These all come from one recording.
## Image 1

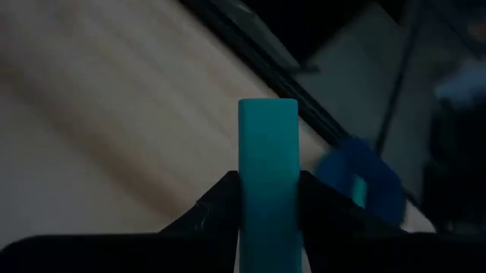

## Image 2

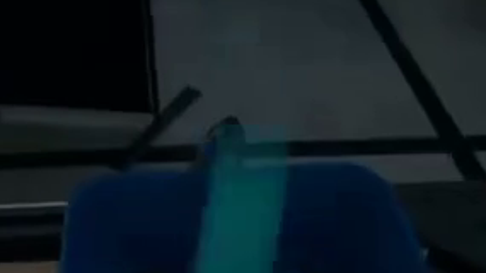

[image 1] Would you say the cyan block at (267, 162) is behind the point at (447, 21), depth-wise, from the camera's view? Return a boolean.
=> False
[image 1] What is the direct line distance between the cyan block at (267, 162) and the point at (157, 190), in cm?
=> Around 23.8 cm
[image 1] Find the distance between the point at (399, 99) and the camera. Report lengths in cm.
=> Around 230.4 cm
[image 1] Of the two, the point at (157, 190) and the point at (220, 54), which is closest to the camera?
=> The point at (157, 190)
